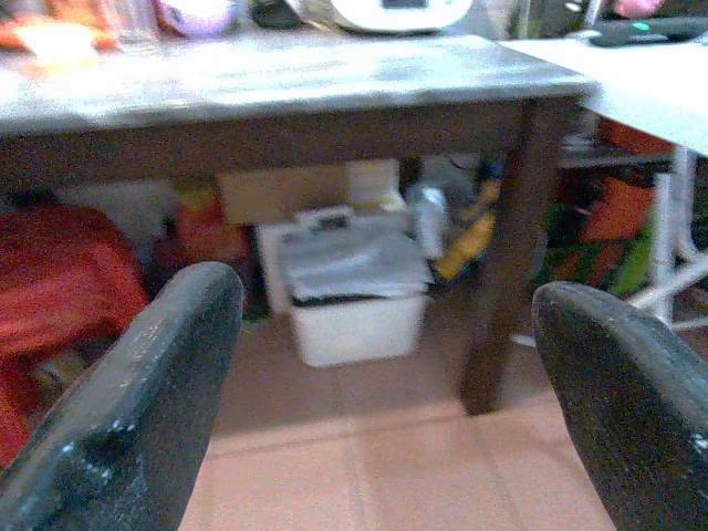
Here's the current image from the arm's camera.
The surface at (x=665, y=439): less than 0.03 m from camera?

no

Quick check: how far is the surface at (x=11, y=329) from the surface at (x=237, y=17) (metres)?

0.761

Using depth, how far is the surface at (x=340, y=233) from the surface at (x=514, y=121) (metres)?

0.569

